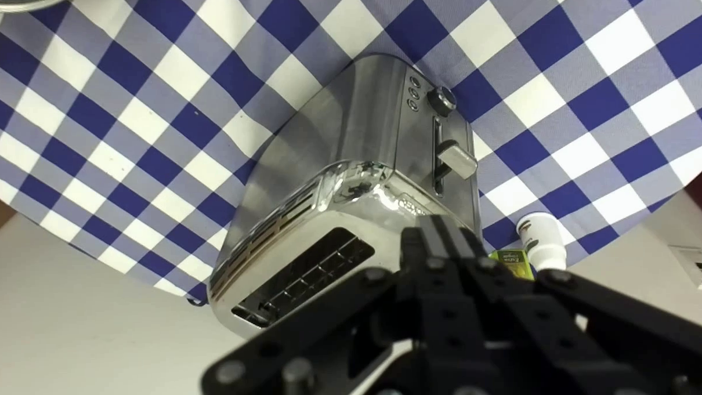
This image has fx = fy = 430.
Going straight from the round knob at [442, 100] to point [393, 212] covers 13.0 cm.
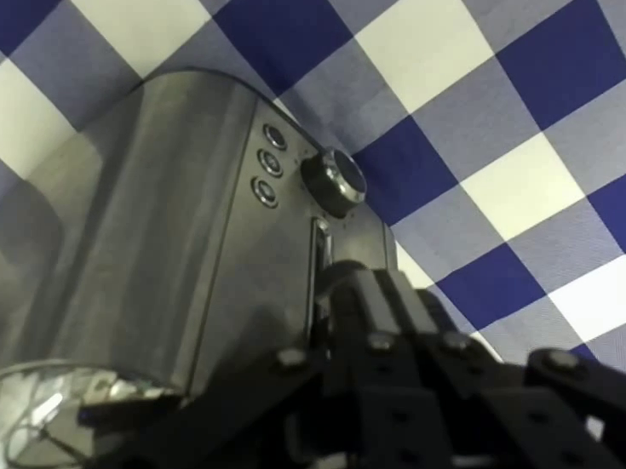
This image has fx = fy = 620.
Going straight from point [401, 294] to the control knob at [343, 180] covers 8.3 cm.
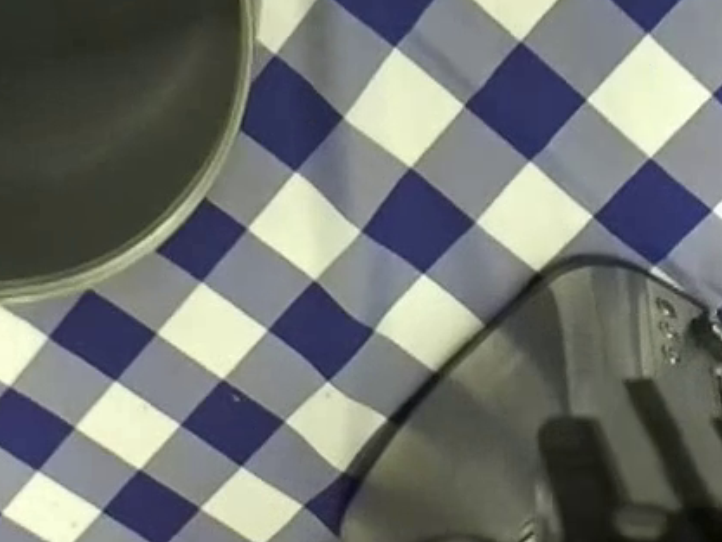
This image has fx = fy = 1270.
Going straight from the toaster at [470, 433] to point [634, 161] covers 15.7 cm.
